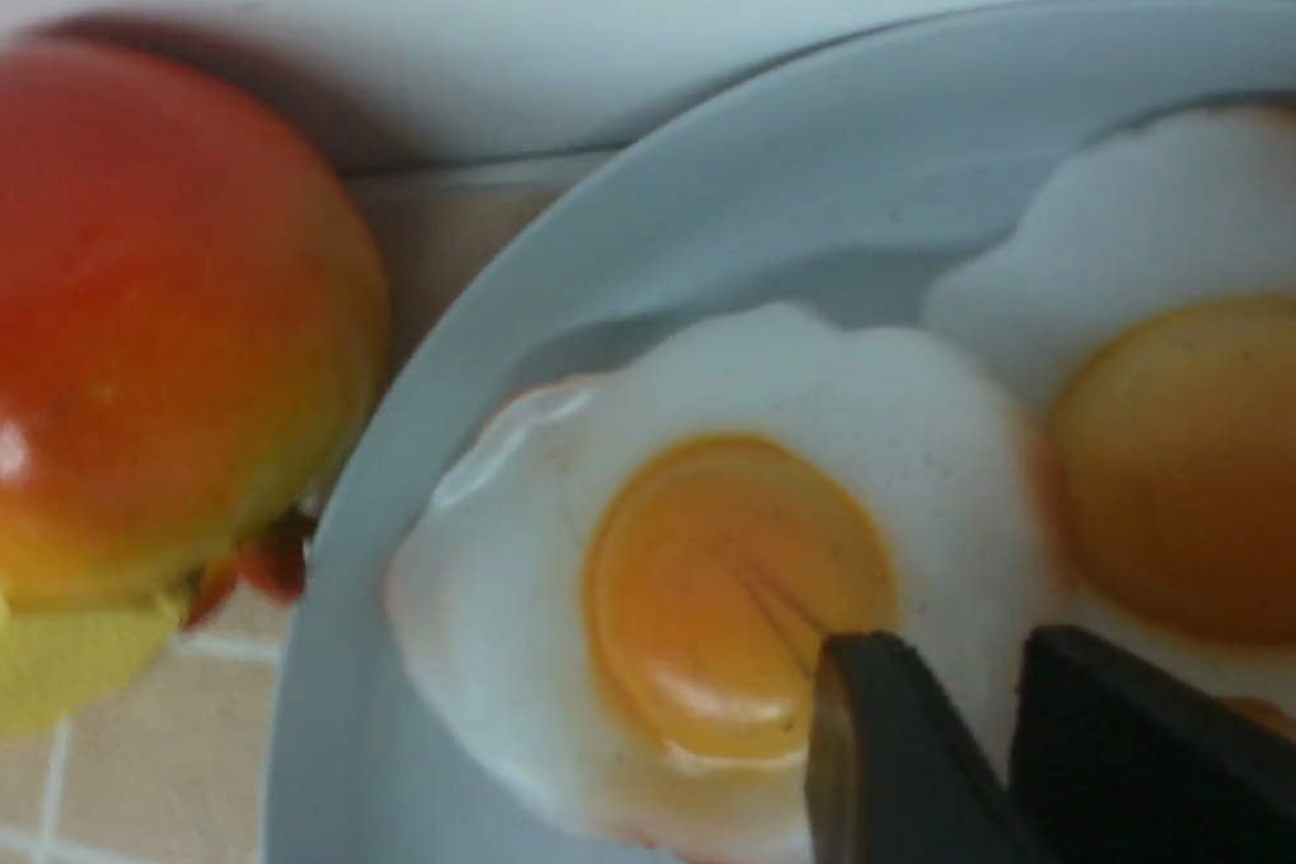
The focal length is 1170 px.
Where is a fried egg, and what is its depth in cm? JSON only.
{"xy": [743, 497], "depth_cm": 14.6}
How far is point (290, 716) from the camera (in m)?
0.171
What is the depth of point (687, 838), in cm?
14.5
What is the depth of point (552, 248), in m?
0.164
